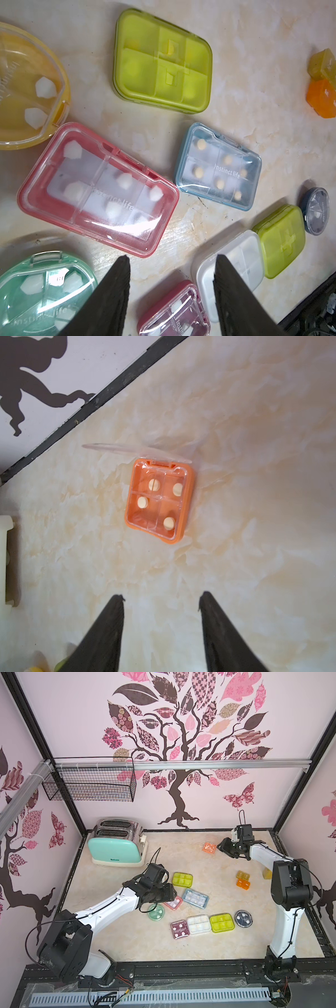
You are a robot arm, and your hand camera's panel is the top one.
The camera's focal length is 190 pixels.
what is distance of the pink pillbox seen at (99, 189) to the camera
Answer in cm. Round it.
15 cm
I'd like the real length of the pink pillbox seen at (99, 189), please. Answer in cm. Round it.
11 cm
